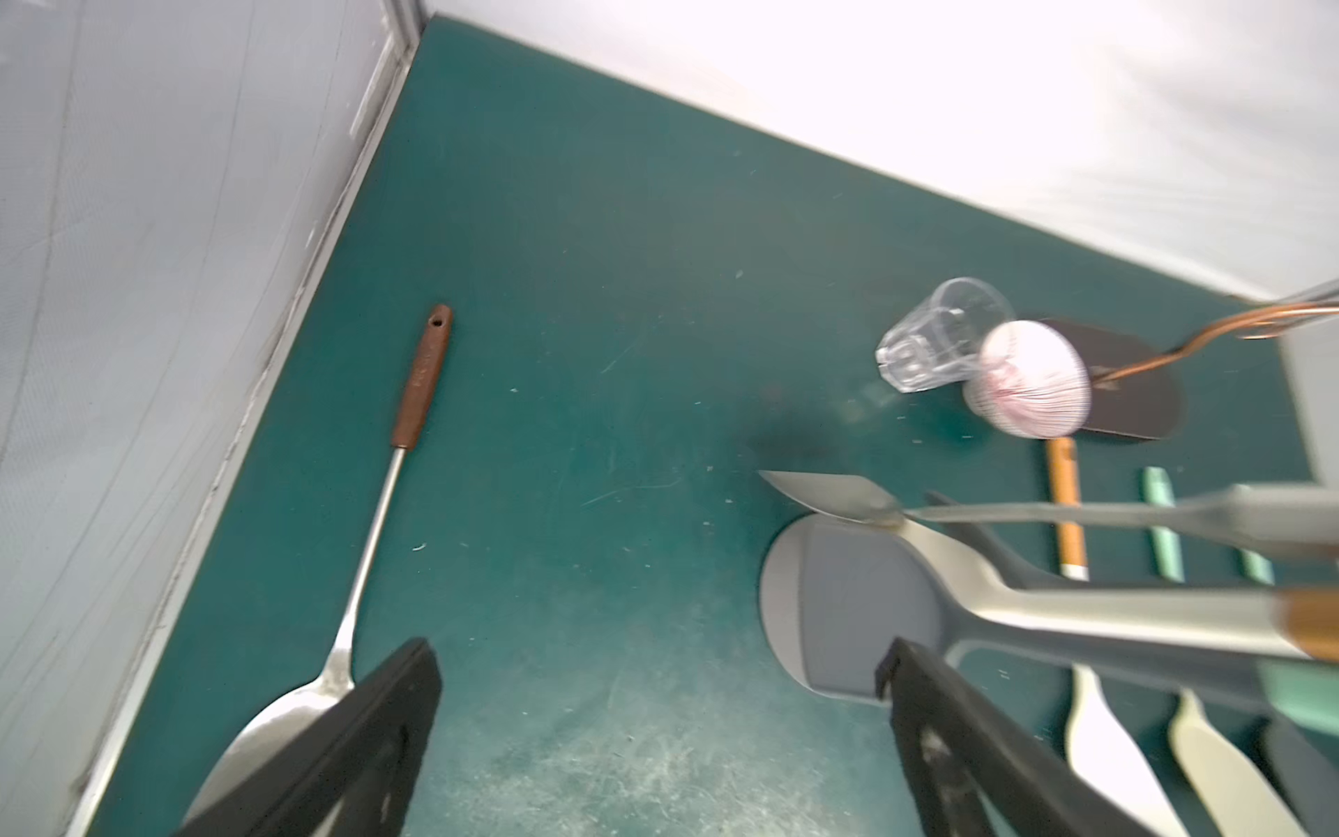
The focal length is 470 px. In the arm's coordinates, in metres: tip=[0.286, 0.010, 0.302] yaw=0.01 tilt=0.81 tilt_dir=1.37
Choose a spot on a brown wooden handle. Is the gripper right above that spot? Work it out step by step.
Brown wooden handle: at (425, 370)
Where the gripper would land: (582, 594)
Gap right in the image ≈ -0.132 m
Gap up in the image ≈ 0.158 m
Image right, in the arm's axes = (cos(yaw), sin(yaw)) = (cos(0.01), sin(0.01)) = (1.000, 0.010)
Image up, in the arm's axes = (-sin(yaw), cos(yaw)) = (-0.010, 1.000)
Move = gap right × image right + gap up × image up = -0.132 × (1.000, 0.010) + 0.158 × (-0.010, 1.000) = (-0.134, 0.157) m
Target = tip + move = (0.286, 0.010) + (-0.134, 0.157) = (0.152, 0.167) m
Distance to move = √((-0.134)² + 0.157²) = 0.206 m
Lined up (within 0.02 m)? 0.206 ≥ 0.02, so no
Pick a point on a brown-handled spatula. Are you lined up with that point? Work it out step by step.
Brown-handled spatula: at (300, 707)
Where the gripper would land: (582, 594)
Gap right in the image ≈ -0.182 m
Gap up in the image ≈ -0.064 m
Image right, in the arm's axes = (cos(yaw), sin(yaw)) = (cos(0.01), sin(0.01)) = (1.000, 0.010)
Image up, in the arm's axes = (-sin(yaw), cos(yaw)) = (-0.010, 1.000)
Move = gap right × image right + gap up × image up = -0.182 × (1.000, 0.010) + (-0.064) × (-0.010, 1.000) = (-0.181, -0.066) m
Target = tip + move = (0.286, 0.010) + (-0.181, -0.066) = (0.105, -0.056) m
Distance to move = √((-0.181)² + (-0.066)²) = 0.193 m
Lined up (within 0.02 m)? 0.193 ≥ 0.02, so no
